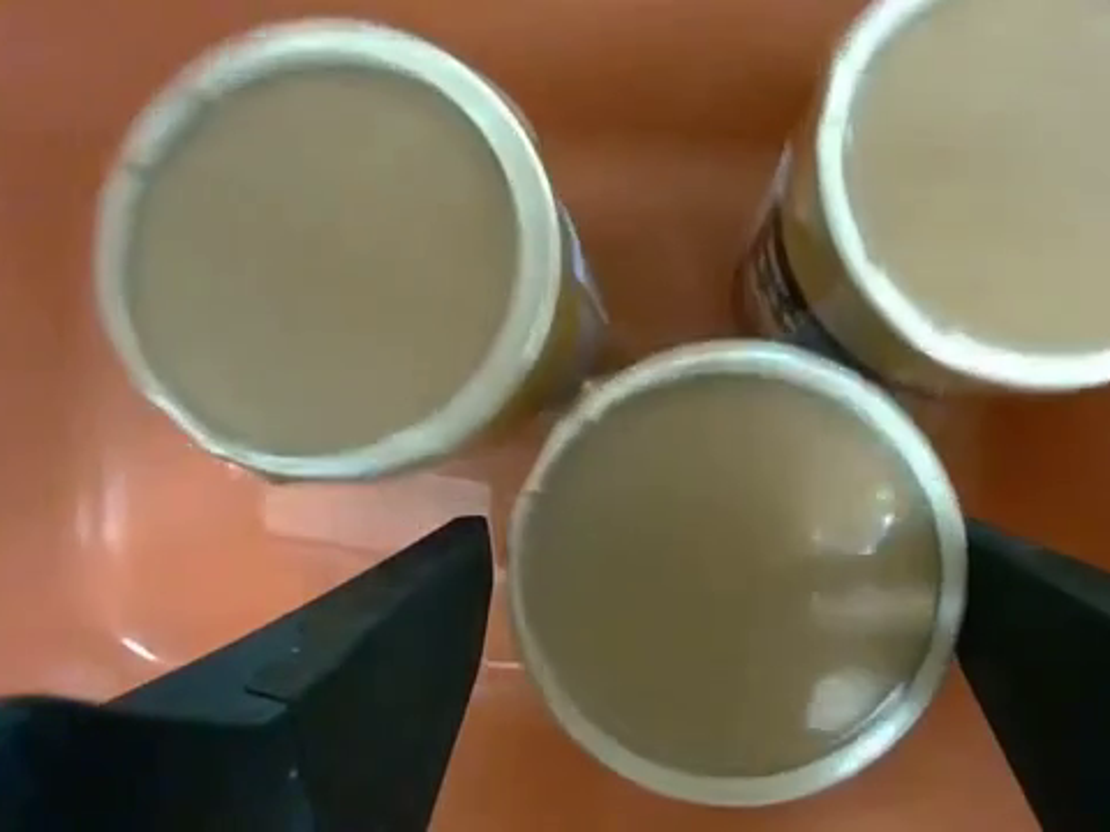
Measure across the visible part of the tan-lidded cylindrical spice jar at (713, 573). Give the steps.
True span ≈ 5.8 cm
Opposite edges: (509, 573), (965, 573)
Span in pixels = 965 − 509 = 456 px
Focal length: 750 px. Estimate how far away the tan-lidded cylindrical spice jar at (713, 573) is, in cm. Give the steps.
Distance from the camera = focal length × true span ÷ span in pixels = 750 × 5.8 ÷ 456 = 9.5 cm
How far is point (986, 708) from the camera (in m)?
0.09
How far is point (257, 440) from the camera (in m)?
0.09
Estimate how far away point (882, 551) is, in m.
0.09
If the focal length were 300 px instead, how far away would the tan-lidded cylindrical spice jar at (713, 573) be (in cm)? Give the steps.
Distance from the camera = focal length × true span ÷ span in pixels = 300 × 5.8 ÷ 456 = 3.8 cm
